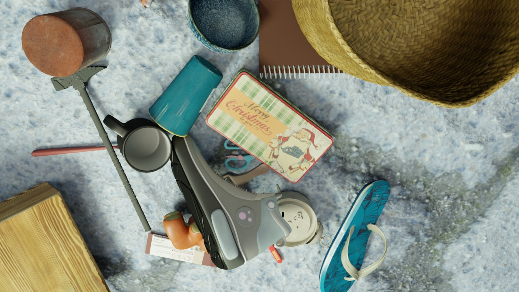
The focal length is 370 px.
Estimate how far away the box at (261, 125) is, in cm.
64.9
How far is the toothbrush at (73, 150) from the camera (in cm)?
69.6
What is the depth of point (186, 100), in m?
0.580
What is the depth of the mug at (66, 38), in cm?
56.9
